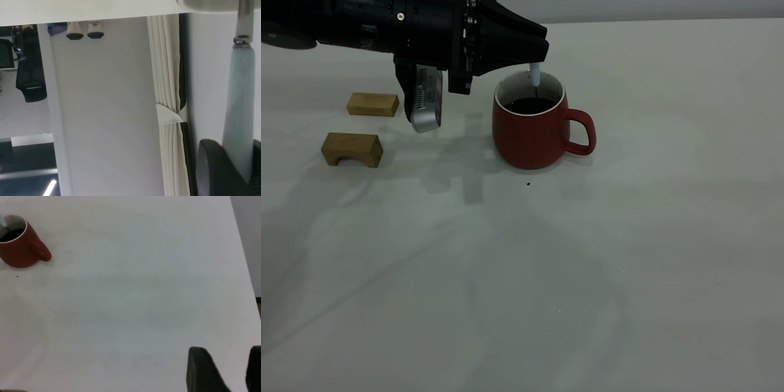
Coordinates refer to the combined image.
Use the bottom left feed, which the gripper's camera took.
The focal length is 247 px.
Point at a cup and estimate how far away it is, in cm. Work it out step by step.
Location: (18, 248)
Opposite edges: (25, 219), (25, 267)
Size in the image = 267 - 219 = 48 px
Actual size ≈ 10.8 cm
Depth = focal length · actual size / size in the image = 247 · 10.8 / 48 = 55.6 cm
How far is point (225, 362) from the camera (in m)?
0.468
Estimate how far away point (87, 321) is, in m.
0.513
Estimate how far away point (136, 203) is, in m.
0.683
